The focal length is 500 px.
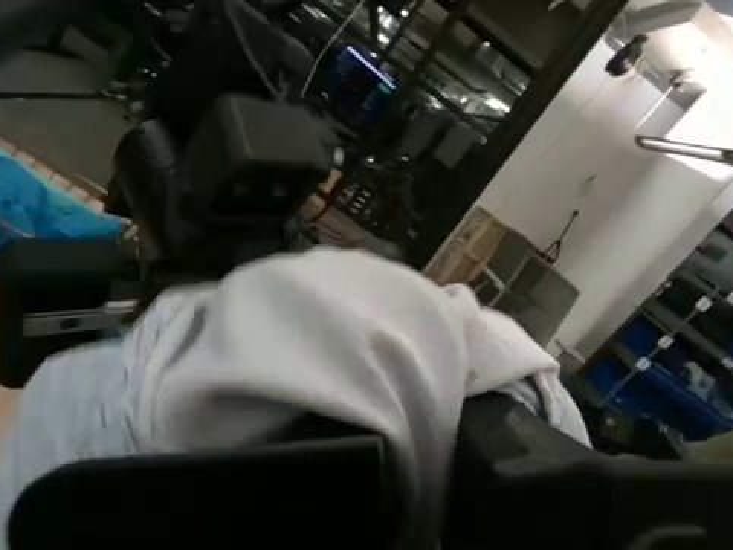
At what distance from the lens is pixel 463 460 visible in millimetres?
69

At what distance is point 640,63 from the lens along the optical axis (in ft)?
14.215

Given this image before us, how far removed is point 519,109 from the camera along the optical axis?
0.709m

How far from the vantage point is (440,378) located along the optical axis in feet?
0.259

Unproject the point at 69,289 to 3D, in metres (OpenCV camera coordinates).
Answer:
(-0.115, 0.006, 0.190)

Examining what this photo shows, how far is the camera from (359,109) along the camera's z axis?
3439mm

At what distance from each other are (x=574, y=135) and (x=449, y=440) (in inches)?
201.38

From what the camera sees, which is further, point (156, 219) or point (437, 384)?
point (156, 219)

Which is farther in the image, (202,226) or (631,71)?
(631,71)

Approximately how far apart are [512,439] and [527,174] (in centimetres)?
501.5

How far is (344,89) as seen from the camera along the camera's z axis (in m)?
3.403

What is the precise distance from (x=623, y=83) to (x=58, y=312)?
17.192 ft

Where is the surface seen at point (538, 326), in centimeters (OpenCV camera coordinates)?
(103.7, 30.9, 297.7)

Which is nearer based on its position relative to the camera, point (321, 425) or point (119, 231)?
point (321, 425)

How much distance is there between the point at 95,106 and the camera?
369.3cm

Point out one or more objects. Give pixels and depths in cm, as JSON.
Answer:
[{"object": "pale cloth", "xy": [410, 401], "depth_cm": 7.6}]

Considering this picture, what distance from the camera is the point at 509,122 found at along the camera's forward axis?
717 mm

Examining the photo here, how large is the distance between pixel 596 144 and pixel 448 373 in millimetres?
5165
